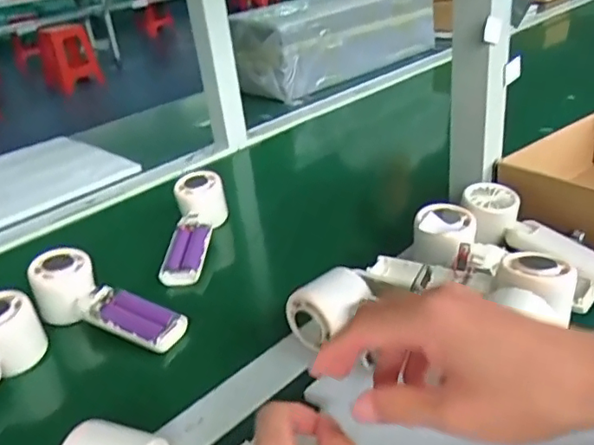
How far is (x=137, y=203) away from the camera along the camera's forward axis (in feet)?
2.48

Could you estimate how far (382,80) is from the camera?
1.23m

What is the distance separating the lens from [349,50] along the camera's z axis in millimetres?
1353

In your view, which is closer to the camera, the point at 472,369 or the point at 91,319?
the point at 472,369

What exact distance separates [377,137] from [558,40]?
2.418 ft

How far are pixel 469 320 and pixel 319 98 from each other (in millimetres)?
924

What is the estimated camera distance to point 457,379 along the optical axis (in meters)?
0.26

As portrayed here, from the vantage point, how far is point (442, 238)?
0.52 metres

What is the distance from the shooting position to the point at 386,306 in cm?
28.7

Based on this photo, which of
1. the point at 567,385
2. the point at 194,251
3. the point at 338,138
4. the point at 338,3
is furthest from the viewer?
the point at 338,3

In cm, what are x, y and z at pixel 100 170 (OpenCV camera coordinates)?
(-29.7, -7.8, 86.4)

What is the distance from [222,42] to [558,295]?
1.995 feet

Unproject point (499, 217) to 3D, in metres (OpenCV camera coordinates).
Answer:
(0.194, -0.005, 0.547)

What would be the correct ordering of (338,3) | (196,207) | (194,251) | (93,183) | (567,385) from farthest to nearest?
(338,3)
(93,183)
(196,207)
(194,251)
(567,385)

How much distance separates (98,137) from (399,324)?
41.63 inches

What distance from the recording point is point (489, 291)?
1.442 feet

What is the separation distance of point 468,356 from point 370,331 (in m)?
0.05

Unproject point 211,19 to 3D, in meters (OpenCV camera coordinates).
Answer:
(-0.123, -0.293, 0.822)

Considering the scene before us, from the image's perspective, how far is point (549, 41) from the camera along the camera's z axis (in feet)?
5.70

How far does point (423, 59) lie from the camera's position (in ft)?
4.34

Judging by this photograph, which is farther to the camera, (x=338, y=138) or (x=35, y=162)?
(x=338, y=138)

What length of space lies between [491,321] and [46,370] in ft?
1.40

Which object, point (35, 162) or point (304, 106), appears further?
point (304, 106)
